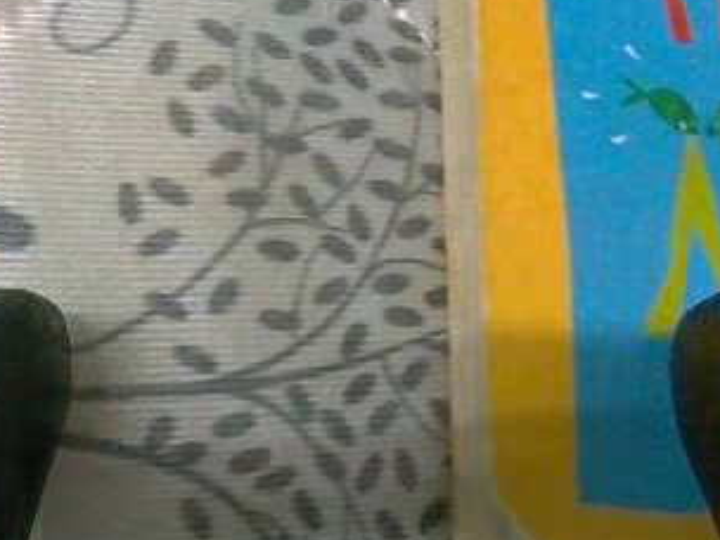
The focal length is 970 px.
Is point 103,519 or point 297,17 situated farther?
point 297,17

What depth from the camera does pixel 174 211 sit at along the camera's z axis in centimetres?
11.3

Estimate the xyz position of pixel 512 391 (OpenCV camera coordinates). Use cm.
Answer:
(1.9, 1.5, 11.8)

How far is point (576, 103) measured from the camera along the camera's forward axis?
0.129 meters

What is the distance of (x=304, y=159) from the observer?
0.391ft

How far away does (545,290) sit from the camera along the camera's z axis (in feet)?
0.399

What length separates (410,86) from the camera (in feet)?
0.411

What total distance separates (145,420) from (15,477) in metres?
0.025

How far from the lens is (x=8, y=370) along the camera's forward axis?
3.23 inches

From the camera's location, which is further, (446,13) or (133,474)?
(446,13)

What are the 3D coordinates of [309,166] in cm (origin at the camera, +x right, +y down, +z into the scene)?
(-0.6, -1.3, 11.9)

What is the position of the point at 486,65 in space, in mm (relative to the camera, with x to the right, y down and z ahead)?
(17, -27, 128)

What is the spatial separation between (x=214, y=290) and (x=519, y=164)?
0.141 ft

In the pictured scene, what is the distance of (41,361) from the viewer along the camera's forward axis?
90mm

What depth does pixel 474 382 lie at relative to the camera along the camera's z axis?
11.8 cm

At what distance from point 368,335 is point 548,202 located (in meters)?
0.030

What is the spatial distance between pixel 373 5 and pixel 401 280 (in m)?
0.037

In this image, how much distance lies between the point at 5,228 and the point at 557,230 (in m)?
0.067

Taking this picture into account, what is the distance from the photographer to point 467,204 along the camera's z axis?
12.3 cm

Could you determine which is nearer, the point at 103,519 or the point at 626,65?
the point at 103,519
